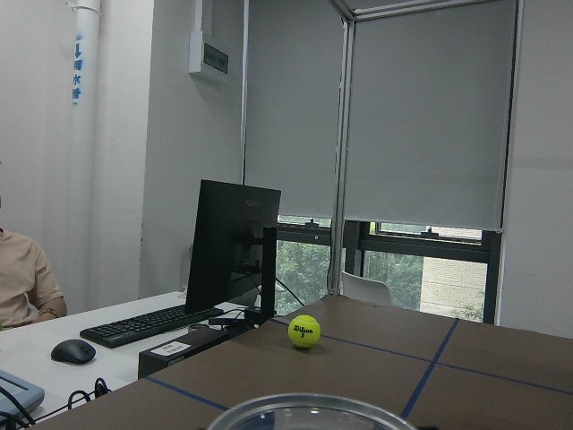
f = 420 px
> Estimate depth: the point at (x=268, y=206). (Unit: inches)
About 51.9 in from the camera.
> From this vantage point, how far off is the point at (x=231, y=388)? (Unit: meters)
0.677 m or so.
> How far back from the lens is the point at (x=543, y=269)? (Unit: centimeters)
201.7 cm or so.
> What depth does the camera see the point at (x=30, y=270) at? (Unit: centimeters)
It's about 158.6 cm away.
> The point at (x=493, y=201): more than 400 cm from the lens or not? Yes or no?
no
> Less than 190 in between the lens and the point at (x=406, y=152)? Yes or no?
yes
